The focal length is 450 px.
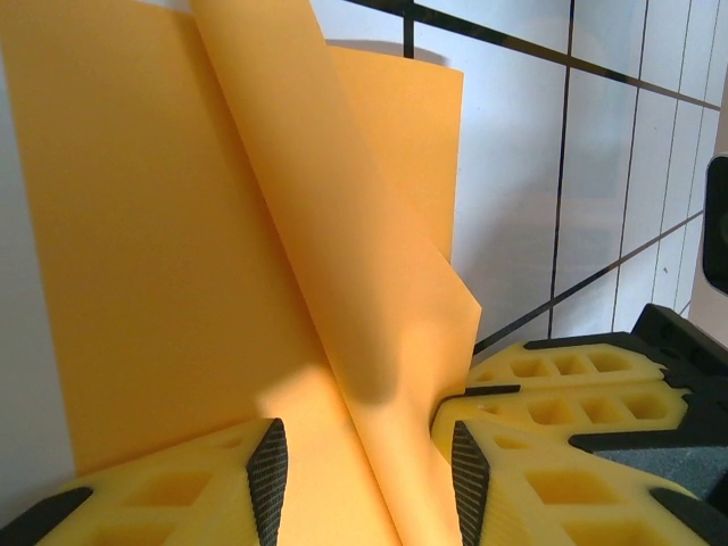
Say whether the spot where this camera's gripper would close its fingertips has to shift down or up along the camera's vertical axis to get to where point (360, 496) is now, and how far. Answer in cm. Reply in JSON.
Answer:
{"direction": "down", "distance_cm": 2.6}

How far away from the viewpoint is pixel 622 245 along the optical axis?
26.9 centimetres

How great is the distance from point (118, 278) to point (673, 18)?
34.4cm

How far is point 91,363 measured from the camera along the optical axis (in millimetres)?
69

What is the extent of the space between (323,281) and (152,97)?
1.77 inches

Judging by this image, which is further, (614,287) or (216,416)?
(614,287)

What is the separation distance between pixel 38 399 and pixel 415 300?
78 mm

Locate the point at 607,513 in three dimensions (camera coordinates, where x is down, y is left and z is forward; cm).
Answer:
(3.1, -3.2, 5.8)

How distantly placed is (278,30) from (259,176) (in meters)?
0.03

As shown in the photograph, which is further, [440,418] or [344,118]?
[440,418]

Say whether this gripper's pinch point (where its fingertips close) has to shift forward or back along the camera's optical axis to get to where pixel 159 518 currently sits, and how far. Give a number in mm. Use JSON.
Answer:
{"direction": "back", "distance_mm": 36}

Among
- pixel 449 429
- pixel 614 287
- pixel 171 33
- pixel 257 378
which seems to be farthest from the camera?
pixel 614 287

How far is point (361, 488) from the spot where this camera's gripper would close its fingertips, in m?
0.04

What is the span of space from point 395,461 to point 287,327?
5.0 centimetres

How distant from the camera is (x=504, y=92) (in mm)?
144

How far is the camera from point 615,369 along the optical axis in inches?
5.46

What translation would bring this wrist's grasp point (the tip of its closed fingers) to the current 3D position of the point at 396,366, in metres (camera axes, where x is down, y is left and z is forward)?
(-0.012, -0.007, 0.017)

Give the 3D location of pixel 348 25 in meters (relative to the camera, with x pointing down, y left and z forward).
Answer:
(-0.053, 0.003, 0.095)

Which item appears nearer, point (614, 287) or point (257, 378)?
point (257, 378)

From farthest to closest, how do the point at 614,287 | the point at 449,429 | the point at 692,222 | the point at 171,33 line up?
the point at 692,222
the point at 614,287
the point at 449,429
the point at 171,33

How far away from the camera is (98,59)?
0.210ft

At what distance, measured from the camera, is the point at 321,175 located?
0.279 ft

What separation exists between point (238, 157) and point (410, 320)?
2.23 inches

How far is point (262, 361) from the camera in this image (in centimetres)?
9.2

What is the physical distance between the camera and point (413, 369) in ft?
0.39

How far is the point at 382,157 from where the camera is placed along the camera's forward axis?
0.11 metres

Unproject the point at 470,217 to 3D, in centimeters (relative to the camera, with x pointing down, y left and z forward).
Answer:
(-1.8, -3.4, 14.2)
